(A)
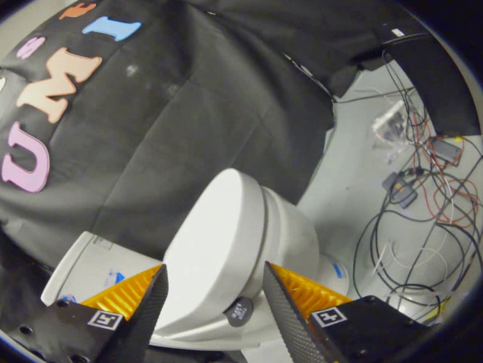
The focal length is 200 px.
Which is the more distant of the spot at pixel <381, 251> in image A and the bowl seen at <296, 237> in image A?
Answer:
the spot at pixel <381, 251> in image A
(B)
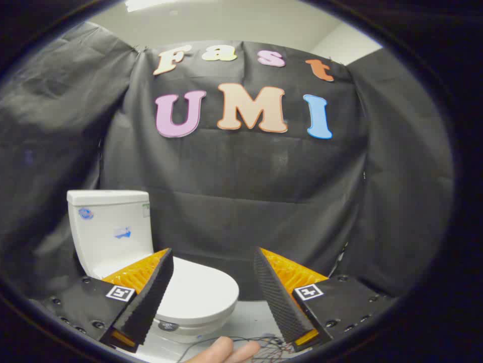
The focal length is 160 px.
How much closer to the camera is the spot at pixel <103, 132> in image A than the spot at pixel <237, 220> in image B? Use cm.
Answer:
20.1 centimeters
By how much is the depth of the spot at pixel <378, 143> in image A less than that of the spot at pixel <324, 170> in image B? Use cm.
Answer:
24.1 centimeters
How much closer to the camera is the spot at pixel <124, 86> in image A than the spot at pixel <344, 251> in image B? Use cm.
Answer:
22.7 centimeters
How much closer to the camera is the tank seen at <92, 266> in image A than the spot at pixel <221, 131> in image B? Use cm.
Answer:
39.4 centimeters
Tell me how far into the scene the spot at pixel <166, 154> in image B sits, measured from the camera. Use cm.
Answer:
roughly 78.9 centimeters
